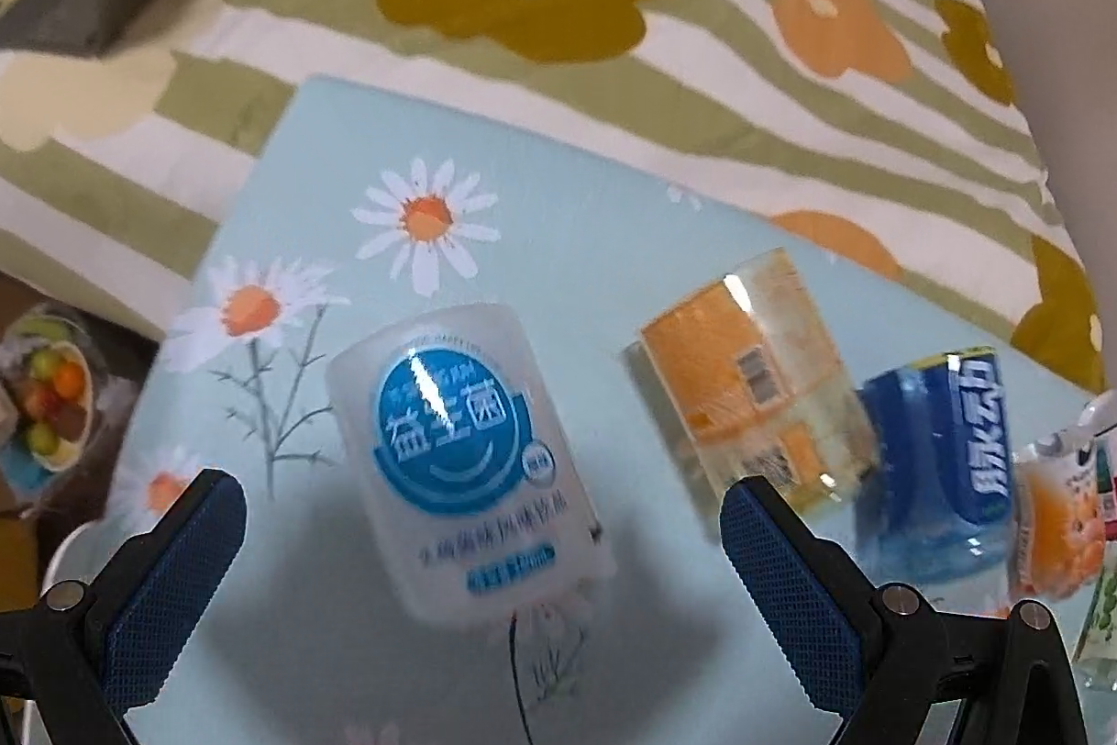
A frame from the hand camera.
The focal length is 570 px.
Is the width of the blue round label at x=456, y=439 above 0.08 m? no
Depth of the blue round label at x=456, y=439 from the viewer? 0.128 m
